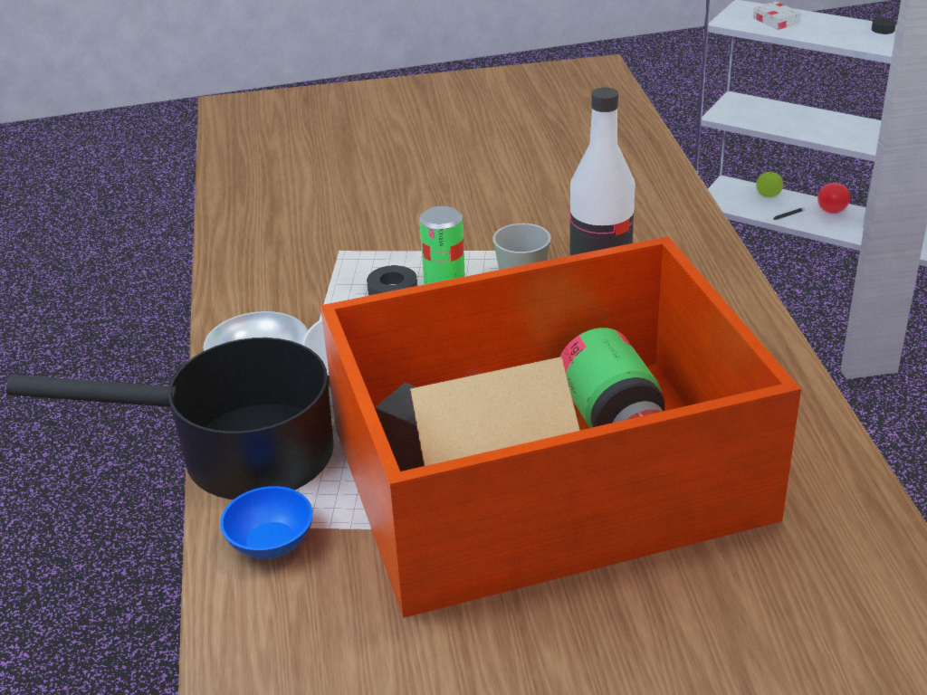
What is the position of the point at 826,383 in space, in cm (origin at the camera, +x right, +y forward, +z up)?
(42.1, 148.6, -4.2)

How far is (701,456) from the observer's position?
3.986 ft

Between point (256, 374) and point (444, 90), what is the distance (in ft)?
2.922

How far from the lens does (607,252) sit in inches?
55.80

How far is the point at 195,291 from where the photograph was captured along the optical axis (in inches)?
66.99

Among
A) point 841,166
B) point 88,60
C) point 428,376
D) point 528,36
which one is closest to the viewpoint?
point 428,376

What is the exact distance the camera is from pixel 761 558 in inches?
49.67

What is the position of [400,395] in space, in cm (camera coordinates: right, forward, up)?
(-6.6, 133.5, -5.0)

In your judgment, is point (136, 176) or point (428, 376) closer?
point (428, 376)

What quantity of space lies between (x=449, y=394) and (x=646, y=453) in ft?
0.669

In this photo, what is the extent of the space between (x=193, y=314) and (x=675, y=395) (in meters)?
0.630

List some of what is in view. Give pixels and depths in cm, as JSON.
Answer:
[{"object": "box", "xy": [493, 411], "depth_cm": 124.7}, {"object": "can", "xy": [442, 244], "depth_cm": 156.6}]

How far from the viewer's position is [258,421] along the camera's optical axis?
1464 millimetres

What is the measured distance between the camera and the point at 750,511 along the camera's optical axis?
128.0 cm

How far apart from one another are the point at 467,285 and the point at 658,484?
0.313 metres

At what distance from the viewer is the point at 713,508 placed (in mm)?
1261

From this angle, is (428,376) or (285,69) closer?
(428,376)

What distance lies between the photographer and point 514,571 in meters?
1.227
